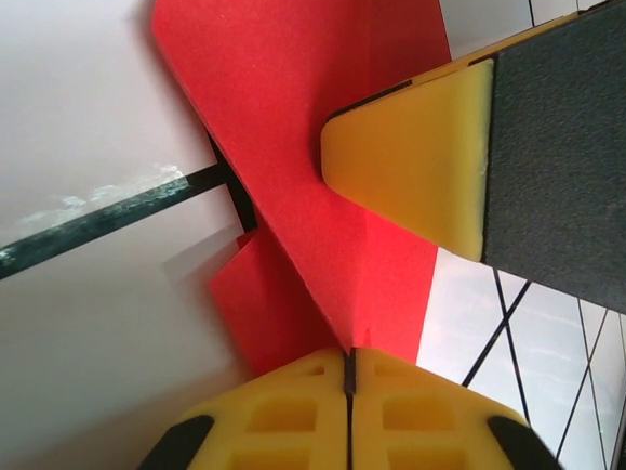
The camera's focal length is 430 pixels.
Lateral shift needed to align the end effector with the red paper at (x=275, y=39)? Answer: left: 16 millimeters
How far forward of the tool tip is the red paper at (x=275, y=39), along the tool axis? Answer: 27 millimeters
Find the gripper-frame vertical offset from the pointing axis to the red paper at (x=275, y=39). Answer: up: 65 millimeters
